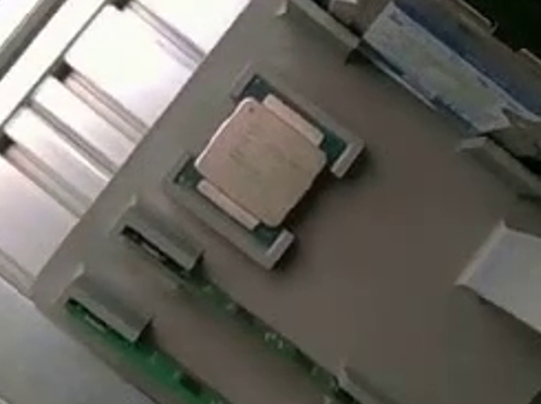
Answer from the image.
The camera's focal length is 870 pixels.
Set the gripper width for the square silver processor chip: how wide is it? Report lengths in inches. ~1.7 inches
